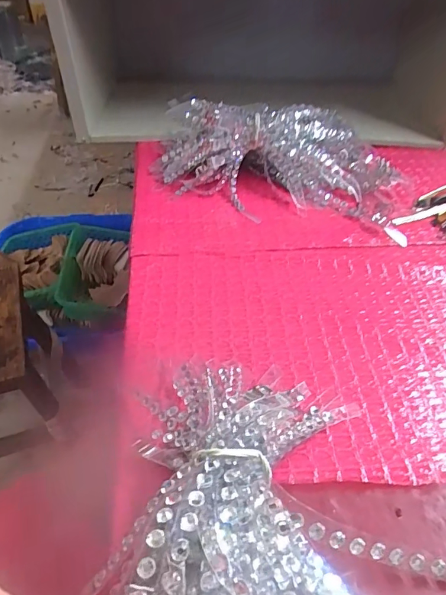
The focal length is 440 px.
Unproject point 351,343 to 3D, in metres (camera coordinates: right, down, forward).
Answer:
(0.112, 0.040, 0.386)

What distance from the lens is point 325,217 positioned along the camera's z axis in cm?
53.5

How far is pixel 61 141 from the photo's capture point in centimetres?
258.6

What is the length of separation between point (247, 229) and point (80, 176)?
79.50 inches

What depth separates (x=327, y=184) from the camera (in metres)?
0.58

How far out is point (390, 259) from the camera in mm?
476

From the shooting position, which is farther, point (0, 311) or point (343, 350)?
point (0, 311)

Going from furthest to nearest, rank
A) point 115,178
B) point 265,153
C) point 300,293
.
point 115,178 → point 265,153 → point 300,293

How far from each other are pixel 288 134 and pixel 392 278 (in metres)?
0.22

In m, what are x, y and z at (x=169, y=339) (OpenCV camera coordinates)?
(-0.047, 0.037, 0.388)

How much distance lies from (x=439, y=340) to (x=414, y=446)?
0.12 meters

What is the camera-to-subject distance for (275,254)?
0.48m

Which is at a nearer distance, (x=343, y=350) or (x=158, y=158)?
(x=343, y=350)

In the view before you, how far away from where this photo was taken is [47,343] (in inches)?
43.82

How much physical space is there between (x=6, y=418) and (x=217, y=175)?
1058 mm

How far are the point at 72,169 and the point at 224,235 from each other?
2.16 meters

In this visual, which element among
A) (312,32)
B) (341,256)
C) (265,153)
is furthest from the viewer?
(312,32)

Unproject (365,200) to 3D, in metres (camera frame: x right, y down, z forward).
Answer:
(0.174, -0.118, 0.539)

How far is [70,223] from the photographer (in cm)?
155.9

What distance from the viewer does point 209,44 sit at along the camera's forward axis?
84.4 cm

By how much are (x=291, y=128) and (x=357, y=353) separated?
0.31 m

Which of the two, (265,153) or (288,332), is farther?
(265,153)

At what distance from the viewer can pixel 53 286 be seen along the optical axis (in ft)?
4.50
